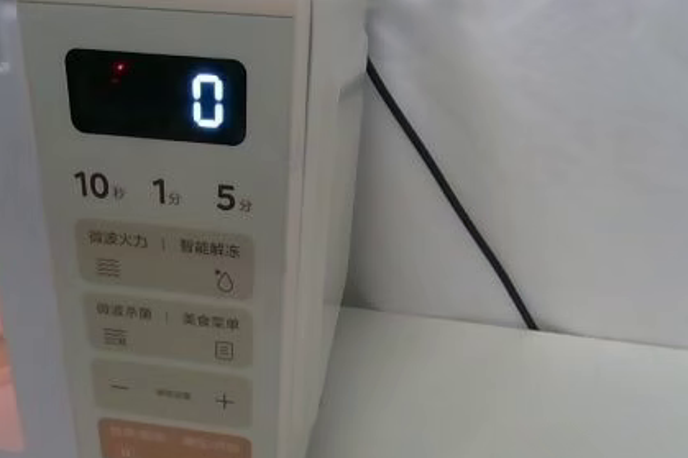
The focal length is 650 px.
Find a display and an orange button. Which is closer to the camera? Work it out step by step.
Display: at (135, 96), depth ≈ 18.4 cm
Orange button: at (158, 448), depth ≈ 24.3 cm
Depths: 18.4 < 24.3
Answer: display
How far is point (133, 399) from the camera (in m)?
0.23
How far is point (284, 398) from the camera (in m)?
0.23
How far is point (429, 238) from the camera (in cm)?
50.4
